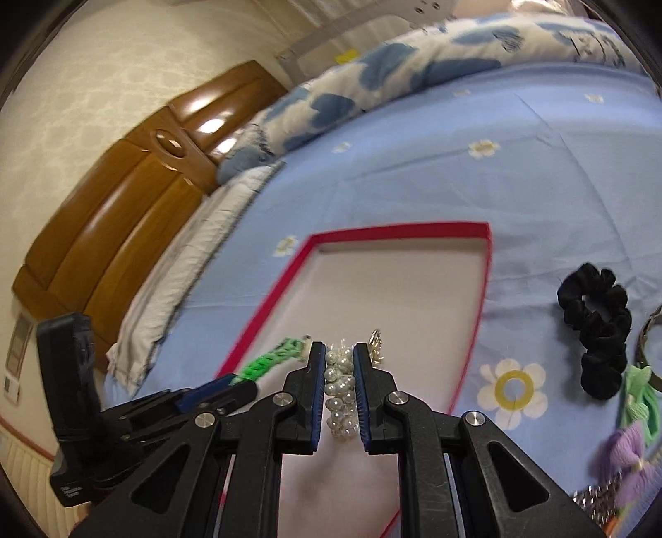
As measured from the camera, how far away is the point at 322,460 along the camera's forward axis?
150 millimetres

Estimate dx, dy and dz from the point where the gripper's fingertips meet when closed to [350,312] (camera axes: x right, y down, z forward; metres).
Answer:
(0.011, -0.011, 0.099)

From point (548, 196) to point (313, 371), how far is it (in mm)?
252

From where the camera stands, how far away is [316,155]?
598 mm

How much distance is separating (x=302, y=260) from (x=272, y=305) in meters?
0.066

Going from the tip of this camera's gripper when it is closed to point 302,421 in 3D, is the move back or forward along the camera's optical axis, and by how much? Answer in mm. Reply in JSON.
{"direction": "back", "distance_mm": 57}

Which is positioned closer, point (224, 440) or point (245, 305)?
point (224, 440)

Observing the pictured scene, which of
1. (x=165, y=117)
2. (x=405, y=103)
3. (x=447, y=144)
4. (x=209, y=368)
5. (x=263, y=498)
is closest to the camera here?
(x=263, y=498)

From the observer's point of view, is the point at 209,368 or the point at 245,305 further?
the point at 245,305

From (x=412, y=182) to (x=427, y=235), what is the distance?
0.124m

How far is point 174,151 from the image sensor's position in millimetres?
809

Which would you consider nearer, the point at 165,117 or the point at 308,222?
the point at 308,222

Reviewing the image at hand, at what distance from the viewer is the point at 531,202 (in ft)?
0.586

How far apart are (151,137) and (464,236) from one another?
1185mm

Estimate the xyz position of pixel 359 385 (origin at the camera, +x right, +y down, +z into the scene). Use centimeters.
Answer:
(0.9, 3.9, 9.2)

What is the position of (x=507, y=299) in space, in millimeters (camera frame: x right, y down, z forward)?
(122, 10, 153)

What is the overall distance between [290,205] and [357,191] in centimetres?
16.2

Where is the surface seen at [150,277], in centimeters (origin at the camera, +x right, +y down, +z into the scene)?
(-61.0, -2.3, 67.5)

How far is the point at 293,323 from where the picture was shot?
262mm

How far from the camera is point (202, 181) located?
906 millimetres

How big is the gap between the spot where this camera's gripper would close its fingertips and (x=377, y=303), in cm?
9.7

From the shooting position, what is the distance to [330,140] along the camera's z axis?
62.4 centimetres

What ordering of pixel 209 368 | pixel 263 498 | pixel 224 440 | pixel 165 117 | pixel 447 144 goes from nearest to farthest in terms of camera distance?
pixel 263 498, pixel 224 440, pixel 209 368, pixel 447 144, pixel 165 117

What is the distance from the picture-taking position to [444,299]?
18.3cm

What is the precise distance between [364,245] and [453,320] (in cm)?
13.3

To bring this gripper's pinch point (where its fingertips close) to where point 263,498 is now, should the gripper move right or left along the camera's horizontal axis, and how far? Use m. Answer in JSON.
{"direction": "left", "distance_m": 0.017}

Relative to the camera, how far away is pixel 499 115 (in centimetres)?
28.7
